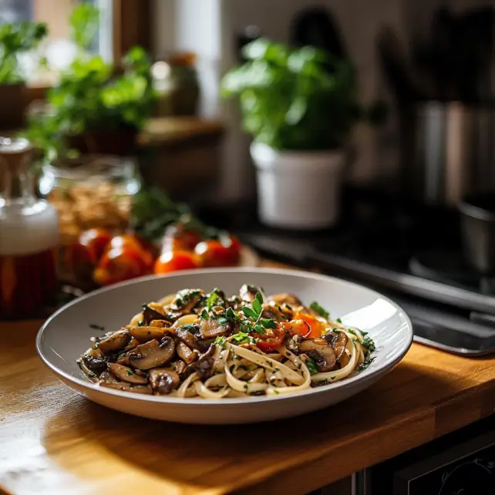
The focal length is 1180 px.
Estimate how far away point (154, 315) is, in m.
1.010
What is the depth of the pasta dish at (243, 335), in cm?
95.4
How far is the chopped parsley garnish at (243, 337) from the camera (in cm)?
94.9
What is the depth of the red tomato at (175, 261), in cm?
123.3
